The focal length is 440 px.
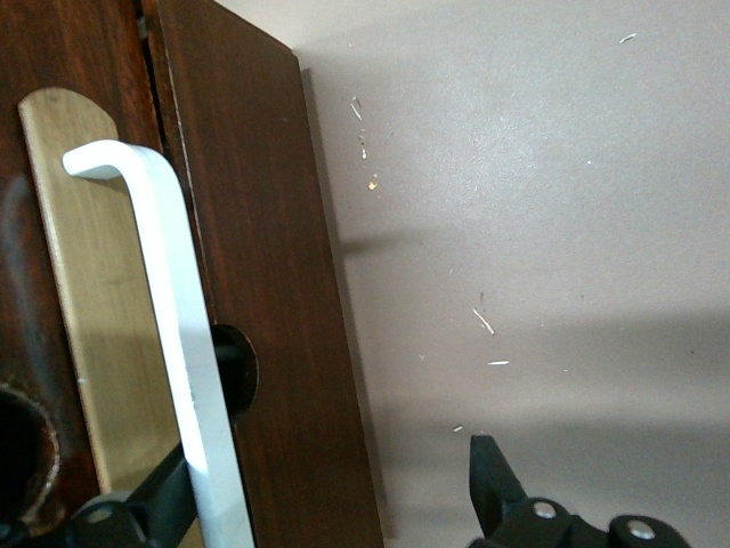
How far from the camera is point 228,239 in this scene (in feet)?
0.611

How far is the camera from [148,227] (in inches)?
4.84

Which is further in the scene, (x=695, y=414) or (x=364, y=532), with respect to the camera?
(x=364, y=532)

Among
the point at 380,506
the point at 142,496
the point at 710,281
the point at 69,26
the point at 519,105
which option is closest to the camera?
the point at 142,496

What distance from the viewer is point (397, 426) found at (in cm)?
26.9

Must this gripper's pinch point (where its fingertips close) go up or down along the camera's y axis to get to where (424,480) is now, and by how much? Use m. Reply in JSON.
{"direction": "down", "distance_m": 0.059}

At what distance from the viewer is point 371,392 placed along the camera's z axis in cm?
27.4

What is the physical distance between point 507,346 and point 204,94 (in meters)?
0.190

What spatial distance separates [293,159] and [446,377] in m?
0.148

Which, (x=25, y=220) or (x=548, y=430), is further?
(x=548, y=430)

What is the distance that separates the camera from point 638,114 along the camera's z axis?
197mm

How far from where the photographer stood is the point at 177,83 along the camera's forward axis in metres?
0.173

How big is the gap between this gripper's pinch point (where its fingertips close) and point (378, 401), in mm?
111

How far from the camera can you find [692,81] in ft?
0.614

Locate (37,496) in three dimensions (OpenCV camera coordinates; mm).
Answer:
(-89, 58, 118)

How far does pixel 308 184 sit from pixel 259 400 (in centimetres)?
12.2

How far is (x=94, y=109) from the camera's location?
0.484ft

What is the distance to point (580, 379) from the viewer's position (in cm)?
22.2

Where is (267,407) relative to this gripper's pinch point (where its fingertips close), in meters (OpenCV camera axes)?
(-0.034, -0.006, 0.029)

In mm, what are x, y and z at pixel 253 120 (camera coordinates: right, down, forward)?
(-56, -77, 214)

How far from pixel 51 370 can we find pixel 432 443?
7.87 inches

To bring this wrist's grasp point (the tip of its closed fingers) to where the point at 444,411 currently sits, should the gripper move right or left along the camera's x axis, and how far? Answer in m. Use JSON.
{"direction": "right", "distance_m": 0.054}

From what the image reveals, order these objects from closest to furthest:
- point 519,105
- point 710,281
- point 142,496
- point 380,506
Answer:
point 142,496 → point 710,281 → point 519,105 → point 380,506

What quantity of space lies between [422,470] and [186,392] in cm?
18.5

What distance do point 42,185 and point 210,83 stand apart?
88 mm

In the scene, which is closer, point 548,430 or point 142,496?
point 142,496

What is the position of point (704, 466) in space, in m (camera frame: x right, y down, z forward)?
(0.155, 0.086, 0.202)
